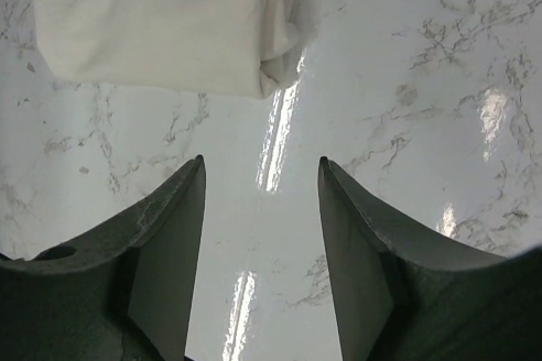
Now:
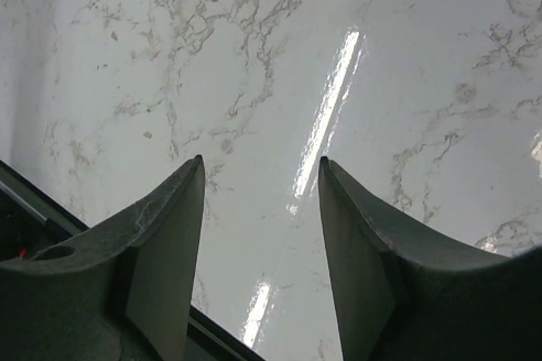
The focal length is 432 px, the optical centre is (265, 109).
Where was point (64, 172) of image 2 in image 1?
[0, 218]
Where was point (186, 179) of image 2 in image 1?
on the gripper
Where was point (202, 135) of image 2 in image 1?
[141, 165]
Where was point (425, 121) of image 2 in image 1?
[370, 128]
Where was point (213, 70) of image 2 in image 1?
[142, 95]
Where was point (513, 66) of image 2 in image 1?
[451, 63]
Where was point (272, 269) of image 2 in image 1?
[235, 294]
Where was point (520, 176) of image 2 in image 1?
[470, 174]
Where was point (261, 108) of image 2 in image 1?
[199, 130]
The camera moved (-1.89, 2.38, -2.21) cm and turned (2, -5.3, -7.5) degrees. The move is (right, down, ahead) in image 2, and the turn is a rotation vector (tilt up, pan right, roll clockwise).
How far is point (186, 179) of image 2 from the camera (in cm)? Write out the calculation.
Same point in image 1: it moves with the camera, so can't triangulate
Estimated depth ≈ 12.2 cm
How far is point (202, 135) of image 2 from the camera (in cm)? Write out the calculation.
Same point in image 1: (141, 165)
Lens distortion: small
Corrected for the turn = (141, 165) rotated by (-2, 5.3, 7.5) degrees = (176, 165)
Shift in y = 165 - 135 = 30 px
Pixels from centre = 165 - 109 = 56 px
Depth = (focal length * move down - pixels from centre * move ahead) / shift = (432 * 2.38 - 56 * (-2.21)) / 30 = (1028.16 - (-123.76)) / 30 = 1151.92 / 30 = 38.4 cm
